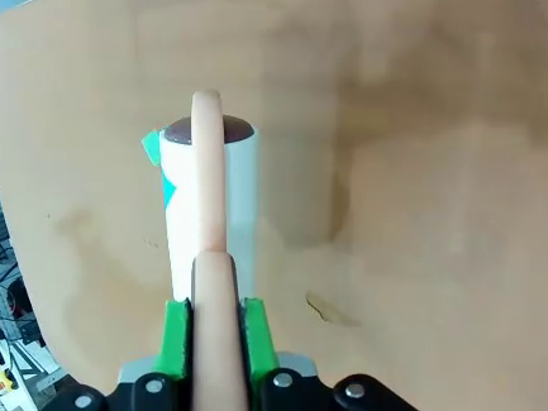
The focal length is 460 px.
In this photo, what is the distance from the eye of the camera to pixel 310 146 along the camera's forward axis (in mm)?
247

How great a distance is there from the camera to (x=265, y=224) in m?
0.288

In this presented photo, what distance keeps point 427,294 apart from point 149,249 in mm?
241

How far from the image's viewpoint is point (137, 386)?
10.3cm

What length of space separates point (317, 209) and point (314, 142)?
0.039m

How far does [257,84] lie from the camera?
0.828ft

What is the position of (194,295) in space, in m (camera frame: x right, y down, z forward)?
(-0.026, 0.030, 0.147)

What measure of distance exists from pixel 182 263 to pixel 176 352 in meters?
0.072

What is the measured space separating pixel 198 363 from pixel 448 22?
0.167 m

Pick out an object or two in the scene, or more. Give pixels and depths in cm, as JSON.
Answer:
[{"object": "roller", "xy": [244, 200], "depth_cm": 18.9}]

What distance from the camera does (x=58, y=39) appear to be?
36.3cm

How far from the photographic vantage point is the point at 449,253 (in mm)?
216

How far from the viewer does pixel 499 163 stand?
0.186 m

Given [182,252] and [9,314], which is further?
[9,314]

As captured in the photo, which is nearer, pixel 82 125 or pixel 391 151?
pixel 391 151

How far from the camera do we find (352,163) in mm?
234

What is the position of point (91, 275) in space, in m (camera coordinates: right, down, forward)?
(-0.203, 0.078, 0.480)
